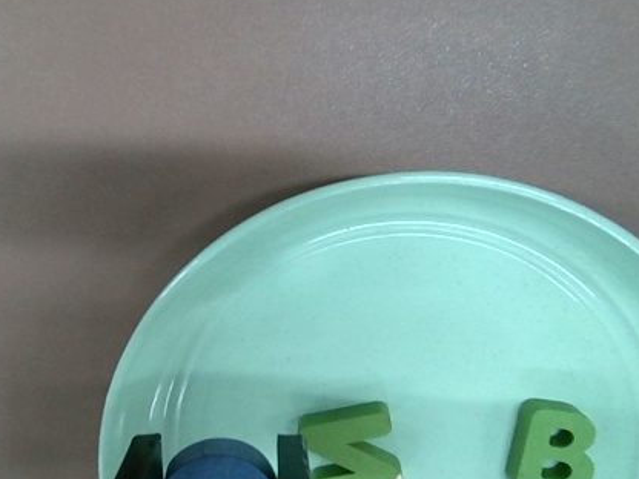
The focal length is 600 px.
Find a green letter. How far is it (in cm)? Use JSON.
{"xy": [549, 462], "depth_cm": 19.9}
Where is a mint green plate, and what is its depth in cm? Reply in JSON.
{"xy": [449, 298], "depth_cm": 19.2}
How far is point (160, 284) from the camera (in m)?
0.203
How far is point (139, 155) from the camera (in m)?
0.194
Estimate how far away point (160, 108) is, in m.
0.191
